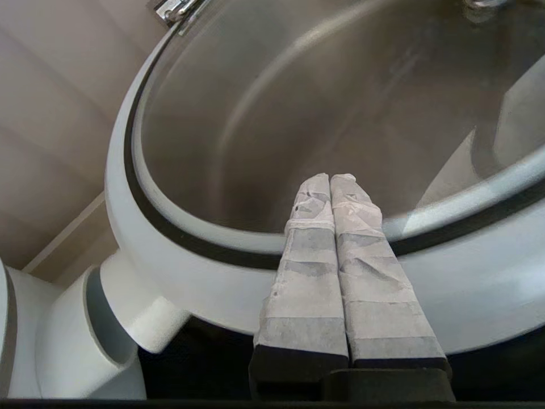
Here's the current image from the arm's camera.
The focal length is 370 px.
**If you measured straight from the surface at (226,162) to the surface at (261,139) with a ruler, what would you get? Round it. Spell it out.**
four centimetres

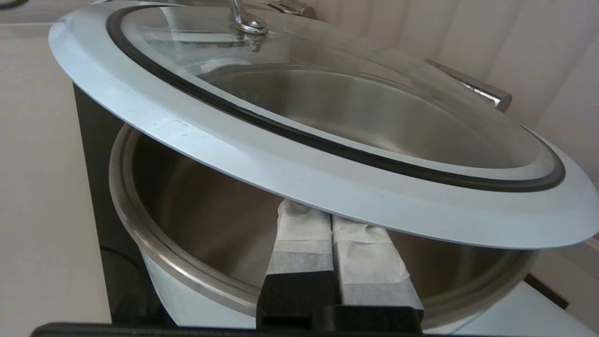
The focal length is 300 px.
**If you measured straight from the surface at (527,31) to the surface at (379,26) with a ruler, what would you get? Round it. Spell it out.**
twenty-two centimetres

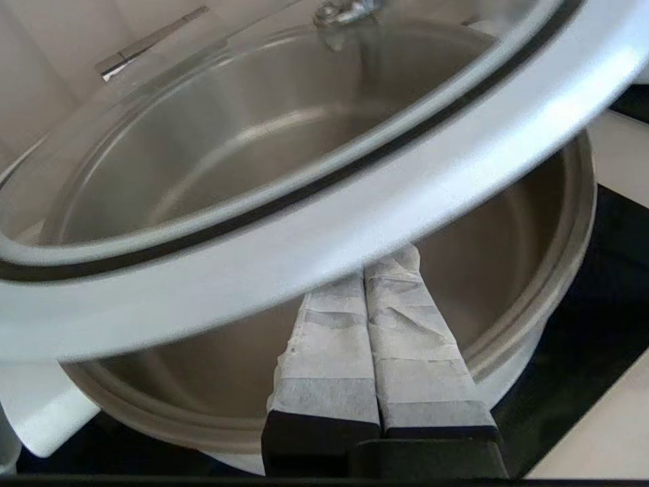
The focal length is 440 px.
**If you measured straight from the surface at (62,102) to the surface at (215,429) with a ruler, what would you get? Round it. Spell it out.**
thirty-seven centimetres

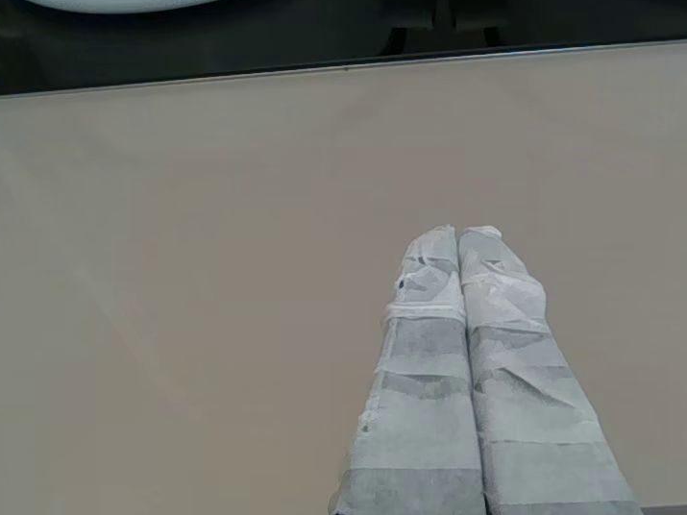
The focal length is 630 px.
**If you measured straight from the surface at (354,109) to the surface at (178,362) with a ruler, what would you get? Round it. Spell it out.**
eighteen centimetres

